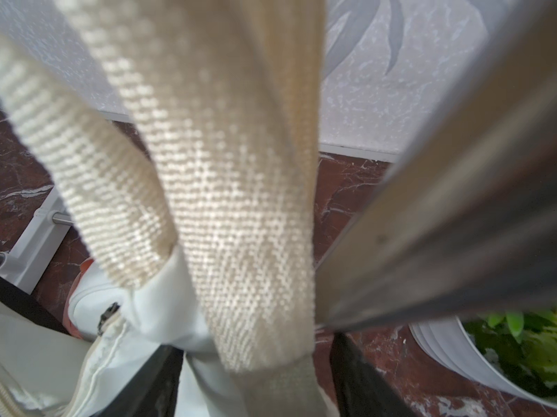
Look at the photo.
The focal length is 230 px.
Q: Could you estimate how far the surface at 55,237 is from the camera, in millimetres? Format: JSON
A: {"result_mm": 333}
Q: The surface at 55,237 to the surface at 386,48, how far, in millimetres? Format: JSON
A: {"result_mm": 559}
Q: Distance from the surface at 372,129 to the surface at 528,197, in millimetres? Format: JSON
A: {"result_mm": 432}
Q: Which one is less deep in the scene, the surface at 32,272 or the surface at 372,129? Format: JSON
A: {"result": "surface at 32,272"}
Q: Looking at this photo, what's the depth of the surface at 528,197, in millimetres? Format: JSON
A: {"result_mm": 60}
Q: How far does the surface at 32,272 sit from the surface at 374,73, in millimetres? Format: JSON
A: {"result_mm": 574}
